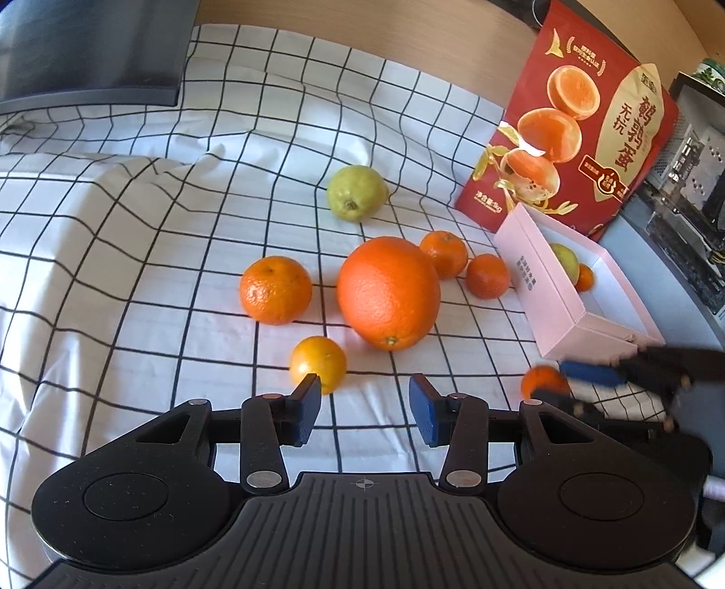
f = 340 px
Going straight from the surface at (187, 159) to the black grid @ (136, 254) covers 5.5 inches.
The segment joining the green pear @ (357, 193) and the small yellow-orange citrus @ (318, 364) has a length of 7.1 inches.
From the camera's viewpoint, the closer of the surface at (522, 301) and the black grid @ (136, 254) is the black grid @ (136, 254).
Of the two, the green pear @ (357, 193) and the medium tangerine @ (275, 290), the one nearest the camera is the medium tangerine.
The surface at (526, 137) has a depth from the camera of 14.3 inches.
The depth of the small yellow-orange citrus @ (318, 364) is 7.3 inches.
